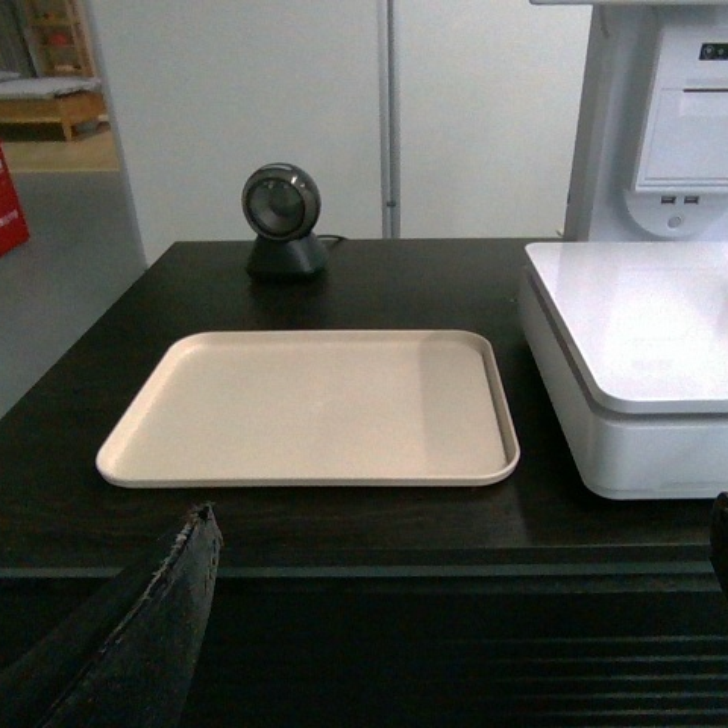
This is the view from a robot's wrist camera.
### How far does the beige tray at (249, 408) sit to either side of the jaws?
138 mm left.

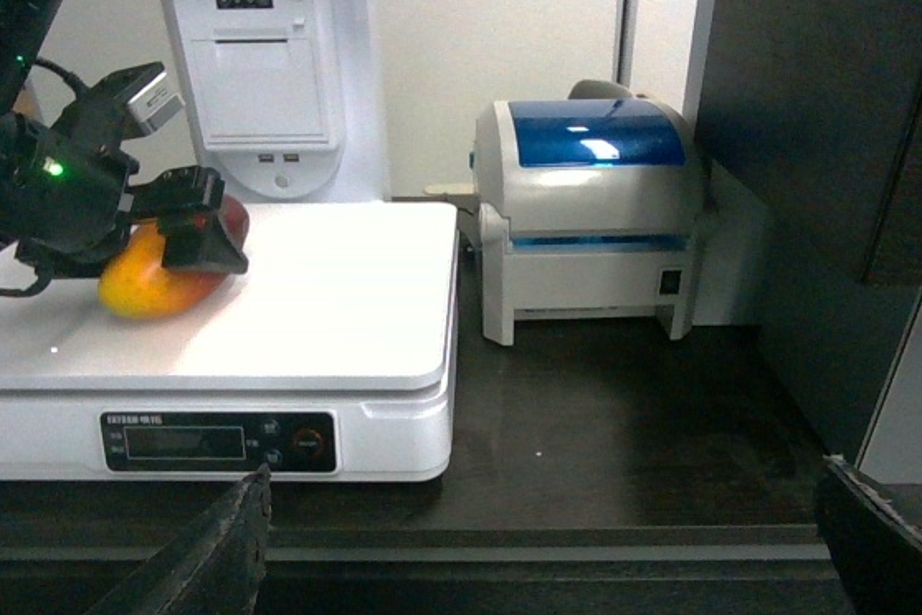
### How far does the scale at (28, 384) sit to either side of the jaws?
254 mm left.

